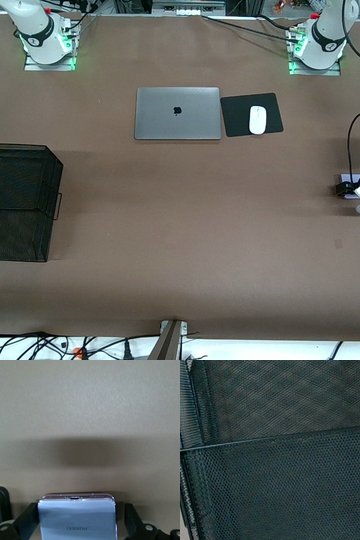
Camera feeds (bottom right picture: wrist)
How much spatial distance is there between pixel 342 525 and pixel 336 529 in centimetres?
1.2

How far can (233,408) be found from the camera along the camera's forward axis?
48.9 cm

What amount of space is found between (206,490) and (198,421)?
0.089 meters

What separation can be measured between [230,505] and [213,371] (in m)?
0.196

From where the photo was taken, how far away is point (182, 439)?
0.380m

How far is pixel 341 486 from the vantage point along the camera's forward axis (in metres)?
0.478

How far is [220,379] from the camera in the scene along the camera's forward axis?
48.6cm

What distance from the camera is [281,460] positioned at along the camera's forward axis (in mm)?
487

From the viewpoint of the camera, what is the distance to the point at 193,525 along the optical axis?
0.381 meters

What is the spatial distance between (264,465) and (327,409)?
0.406ft

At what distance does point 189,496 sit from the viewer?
14.85 inches

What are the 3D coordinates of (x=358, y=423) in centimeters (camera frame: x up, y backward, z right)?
(3.8, -46.8, 12.9)

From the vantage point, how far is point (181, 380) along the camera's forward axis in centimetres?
40.0

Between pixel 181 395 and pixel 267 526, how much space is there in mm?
229

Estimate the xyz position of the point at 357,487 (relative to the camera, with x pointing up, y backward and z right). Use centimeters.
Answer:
(-5.6, -47.4, 13.2)

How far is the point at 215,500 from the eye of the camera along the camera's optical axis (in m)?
0.453

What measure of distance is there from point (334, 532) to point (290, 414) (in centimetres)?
19.1

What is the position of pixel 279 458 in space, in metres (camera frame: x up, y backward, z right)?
(-0.014, -0.487, 0.015)
